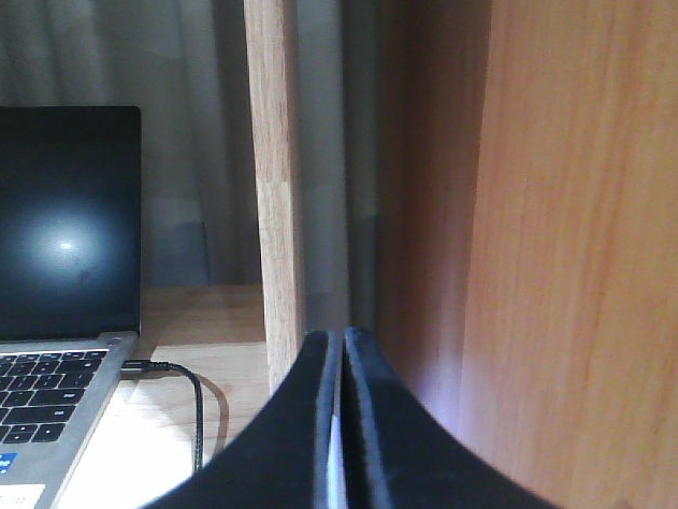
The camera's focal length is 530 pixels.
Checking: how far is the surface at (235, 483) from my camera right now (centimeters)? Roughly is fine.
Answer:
Approx. 6 cm.
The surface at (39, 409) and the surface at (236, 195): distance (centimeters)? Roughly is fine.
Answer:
Approx. 32 cm.
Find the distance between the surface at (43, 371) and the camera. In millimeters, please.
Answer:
Approx. 438 mm.
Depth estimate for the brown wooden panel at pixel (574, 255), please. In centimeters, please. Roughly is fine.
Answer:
Approx. 28 cm.
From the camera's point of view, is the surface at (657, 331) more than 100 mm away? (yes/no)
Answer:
Yes.
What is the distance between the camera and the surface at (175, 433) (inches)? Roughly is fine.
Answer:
Approx. 16 in.
